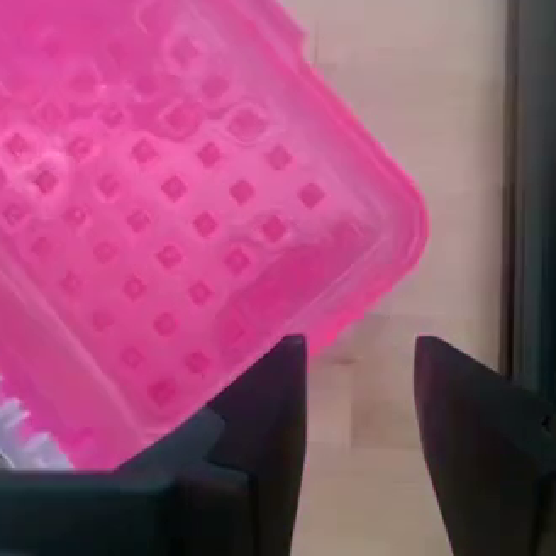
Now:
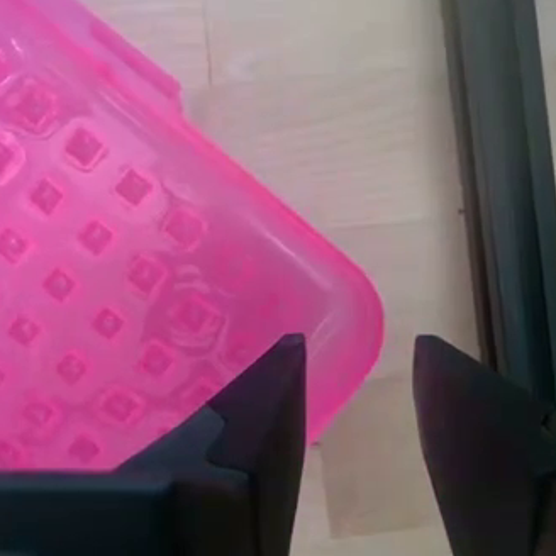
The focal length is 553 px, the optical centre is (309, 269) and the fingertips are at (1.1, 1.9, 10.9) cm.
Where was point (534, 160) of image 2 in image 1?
out of view
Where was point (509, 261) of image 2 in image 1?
[534, 240]
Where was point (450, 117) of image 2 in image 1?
[501, 117]
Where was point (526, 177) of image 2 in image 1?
out of view
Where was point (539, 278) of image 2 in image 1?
out of view
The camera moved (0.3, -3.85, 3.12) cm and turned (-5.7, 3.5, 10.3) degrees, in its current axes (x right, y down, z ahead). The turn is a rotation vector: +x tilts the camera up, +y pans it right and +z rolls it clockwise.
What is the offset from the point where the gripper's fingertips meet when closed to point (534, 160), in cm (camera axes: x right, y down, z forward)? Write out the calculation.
Match in image 1: out of view, so can't triangulate
Estimated depth ≈ 15.2 cm
Right of the camera = (x − centre x) × depth / focal length = (534 − 309) × 15.2 / 553 = 6.2 cm
Down from the camera = (y − centre y) × depth / focal length = (160 − 269) × 15.2 / 553 = -3.0 cm
Offset = (right, down, depth) − fingertips = (6.2, -3.0, 15.2) − (1.1, 1.9, 10.9) = (5.1, -4.9, 4.3) cm
Would the fingertips close on that exact spot? no
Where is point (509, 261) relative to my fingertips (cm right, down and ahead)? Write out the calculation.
Match in image 1: (534, 240)
Lens distortion: small
Without the rotation = (534, 240) rotated by (5.7, -3.5, -10.3) degrees = (485, 149)
Parallax in y = 149 − 261 = -112 px
Pixels from centre = 149 − 269 = -120 px
Depth = (focal length × move down − pixels from centre × move ahead) / parallax = (553 × (-3.85) − (-120) × 3.12) / (-112) = (-2129.05 − (-374.4)) / (-112) = -1754.65 / (-112) = 15.7 cm
Right of the camera = (x − centre x) × depth / focal length = (509 − 309) × 15.7 / 553 = 5.7 cm
Down from the camera = (y − centre y) × depth / focal length = (261 − 269) × 15.7 / 553 = -0.2 cm
Offset = (right, down, depth) − fingertips = (5.7, -0.2, 15.7) − (1.1, 1.9, 10.9) = (4.6, -2.1, 4.8) cm
Would the fingertips close on that exact spot? no
